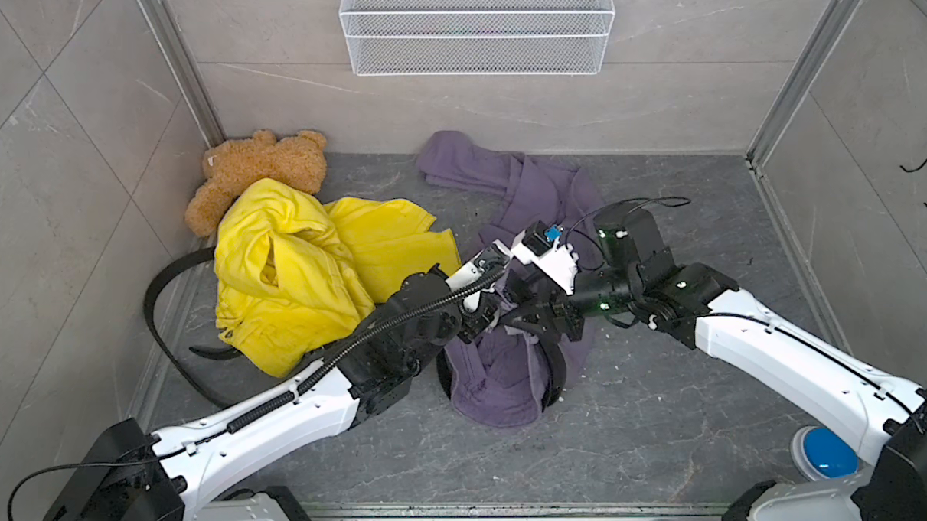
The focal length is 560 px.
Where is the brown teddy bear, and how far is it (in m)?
(301, 161), 1.088 m
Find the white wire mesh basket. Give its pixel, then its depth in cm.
(405, 35), 95.1 cm
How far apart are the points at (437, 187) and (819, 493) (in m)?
0.814
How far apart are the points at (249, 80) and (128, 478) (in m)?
0.821
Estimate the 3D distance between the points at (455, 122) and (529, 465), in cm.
68.4
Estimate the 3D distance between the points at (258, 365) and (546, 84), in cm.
74.3
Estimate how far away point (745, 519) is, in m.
0.649
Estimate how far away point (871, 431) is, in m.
0.438
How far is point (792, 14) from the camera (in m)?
1.005
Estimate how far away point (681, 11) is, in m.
1.003
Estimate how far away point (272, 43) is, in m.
1.046
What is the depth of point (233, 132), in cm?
120.4
